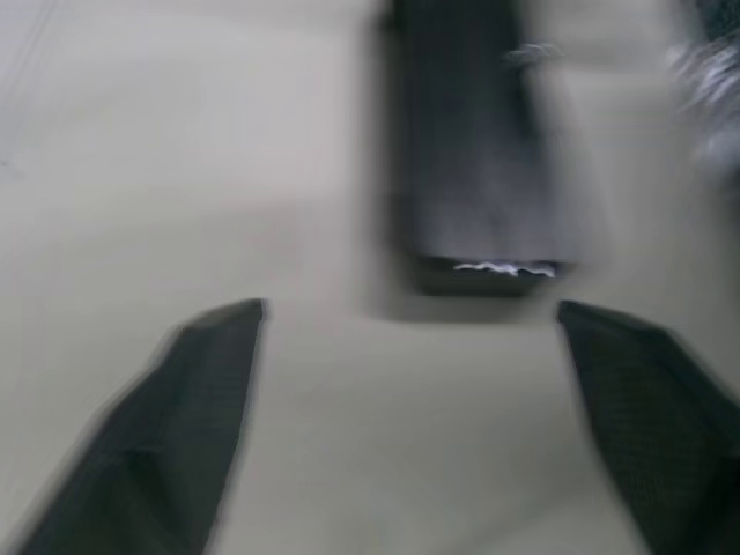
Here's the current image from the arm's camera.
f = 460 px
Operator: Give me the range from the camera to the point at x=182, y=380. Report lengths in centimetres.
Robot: 6.6
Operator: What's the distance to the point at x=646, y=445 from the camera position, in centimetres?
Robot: 7.1
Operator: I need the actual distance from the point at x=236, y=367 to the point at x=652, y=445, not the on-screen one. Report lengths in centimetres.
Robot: 7.0
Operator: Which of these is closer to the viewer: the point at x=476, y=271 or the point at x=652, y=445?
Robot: point at x=652, y=445
